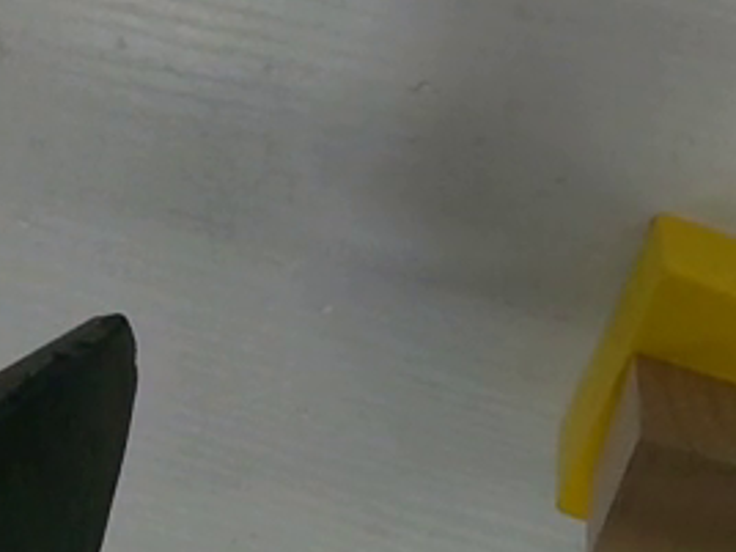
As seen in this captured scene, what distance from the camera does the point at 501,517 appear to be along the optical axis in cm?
21.8

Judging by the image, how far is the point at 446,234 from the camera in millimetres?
195

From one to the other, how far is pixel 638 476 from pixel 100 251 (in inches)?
4.34

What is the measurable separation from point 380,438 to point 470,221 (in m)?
0.050

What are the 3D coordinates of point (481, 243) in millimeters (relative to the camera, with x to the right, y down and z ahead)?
(21, -6, 194)

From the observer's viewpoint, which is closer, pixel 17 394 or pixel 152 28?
pixel 17 394

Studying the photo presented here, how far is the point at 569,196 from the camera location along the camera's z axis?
187 millimetres

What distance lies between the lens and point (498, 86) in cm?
18.1

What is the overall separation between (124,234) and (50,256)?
0.016 m

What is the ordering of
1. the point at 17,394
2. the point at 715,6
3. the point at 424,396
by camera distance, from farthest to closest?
the point at 424,396, the point at 715,6, the point at 17,394

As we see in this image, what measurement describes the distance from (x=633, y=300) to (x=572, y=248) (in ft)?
0.052

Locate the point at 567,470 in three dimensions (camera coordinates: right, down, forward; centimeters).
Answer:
(3.5, 3.4, 18.8)

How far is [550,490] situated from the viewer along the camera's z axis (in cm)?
21.4

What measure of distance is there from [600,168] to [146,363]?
0.097 metres

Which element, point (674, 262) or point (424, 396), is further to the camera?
point (424, 396)

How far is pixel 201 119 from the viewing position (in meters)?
0.194

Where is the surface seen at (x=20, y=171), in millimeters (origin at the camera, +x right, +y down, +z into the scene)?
(-64, -20, 205)

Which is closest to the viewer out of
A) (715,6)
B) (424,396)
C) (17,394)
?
(17,394)

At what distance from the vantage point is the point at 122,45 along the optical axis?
0.191 m

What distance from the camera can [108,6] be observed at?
18.9 cm

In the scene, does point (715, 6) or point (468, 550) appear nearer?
point (715, 6)

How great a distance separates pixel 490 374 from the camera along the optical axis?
0.205 meters
